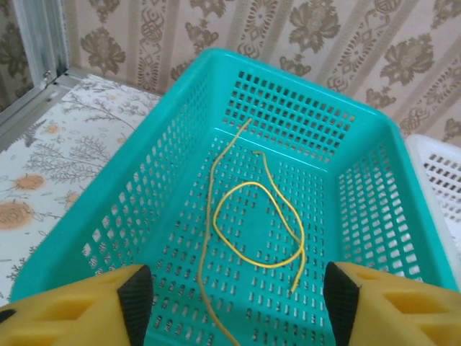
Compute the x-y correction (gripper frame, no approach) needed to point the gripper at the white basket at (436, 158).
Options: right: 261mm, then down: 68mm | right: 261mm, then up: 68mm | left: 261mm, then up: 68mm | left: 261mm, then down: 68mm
right: 261mm, then down: 68mm
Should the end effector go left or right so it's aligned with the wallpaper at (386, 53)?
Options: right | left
right
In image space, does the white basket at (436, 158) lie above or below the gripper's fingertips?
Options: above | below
above
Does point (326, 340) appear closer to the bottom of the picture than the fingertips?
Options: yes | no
yes
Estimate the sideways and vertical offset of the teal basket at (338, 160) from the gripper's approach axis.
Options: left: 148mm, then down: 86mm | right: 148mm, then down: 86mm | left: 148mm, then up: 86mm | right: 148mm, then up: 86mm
right: 148mm, then down: 86mm
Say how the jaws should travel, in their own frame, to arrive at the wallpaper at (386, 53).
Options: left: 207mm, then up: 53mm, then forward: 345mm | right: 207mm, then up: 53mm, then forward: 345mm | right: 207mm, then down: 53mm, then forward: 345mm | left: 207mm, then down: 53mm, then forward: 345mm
right: 207mm, then up: 53mm, then forward: 345mm
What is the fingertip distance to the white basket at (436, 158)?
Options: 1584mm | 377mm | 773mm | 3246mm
377mm
